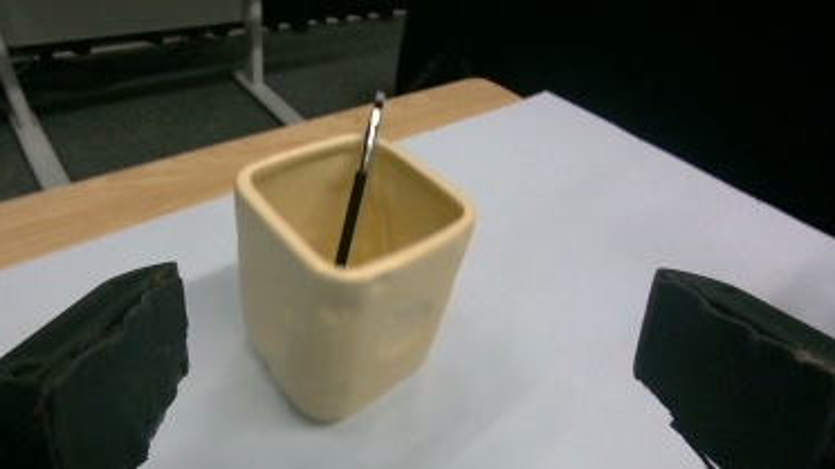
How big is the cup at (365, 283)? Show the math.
Actual size ≈ 12.8 cm
Opposite edges: (279, 154), (420, 365)
Size in the image = sqrt((420 - 279)^2 + (365 - 154)^2) = 254 px
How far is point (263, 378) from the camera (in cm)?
26.2
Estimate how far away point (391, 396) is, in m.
0.265
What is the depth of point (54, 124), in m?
1.473
